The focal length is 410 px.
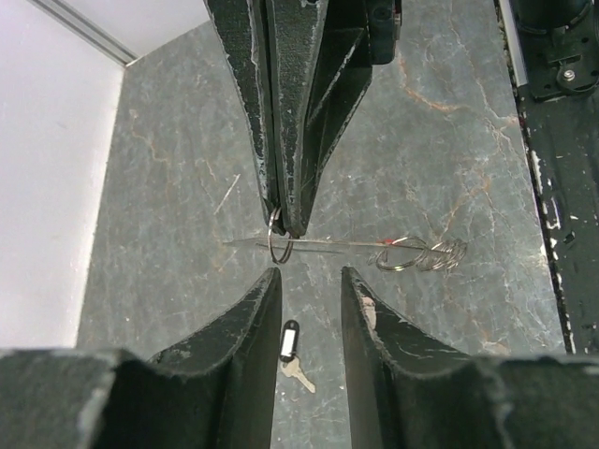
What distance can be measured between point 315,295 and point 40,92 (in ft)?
2.097

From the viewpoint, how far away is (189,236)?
2.011ft

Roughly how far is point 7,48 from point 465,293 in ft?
2.696

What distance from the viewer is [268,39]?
12.5 centimetres

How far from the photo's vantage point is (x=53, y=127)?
2.463ft

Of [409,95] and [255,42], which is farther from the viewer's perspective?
[409,95]

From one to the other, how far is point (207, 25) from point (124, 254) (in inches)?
17.44

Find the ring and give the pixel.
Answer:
(288, 250)

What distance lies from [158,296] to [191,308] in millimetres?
74

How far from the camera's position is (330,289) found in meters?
0.465

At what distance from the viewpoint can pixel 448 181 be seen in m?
0.428

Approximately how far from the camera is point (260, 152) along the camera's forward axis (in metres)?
0.136

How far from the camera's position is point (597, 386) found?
31 mm

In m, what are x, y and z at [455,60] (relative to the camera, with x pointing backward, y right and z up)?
(-0.465, 0.183, 0.192)

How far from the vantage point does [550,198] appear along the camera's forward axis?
0.370 metres

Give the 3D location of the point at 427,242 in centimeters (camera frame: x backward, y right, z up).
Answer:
(-42.1, 13.5, -1.9)

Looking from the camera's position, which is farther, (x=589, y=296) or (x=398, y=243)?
(x=398, y=243)

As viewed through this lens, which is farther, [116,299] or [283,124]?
[116,299]
